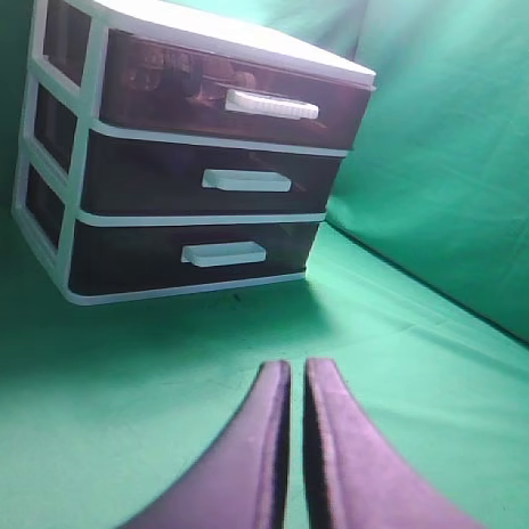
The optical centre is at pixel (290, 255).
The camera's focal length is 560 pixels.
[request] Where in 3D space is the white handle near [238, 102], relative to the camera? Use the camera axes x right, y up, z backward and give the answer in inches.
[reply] (-2.0, 5.9, -21.7)
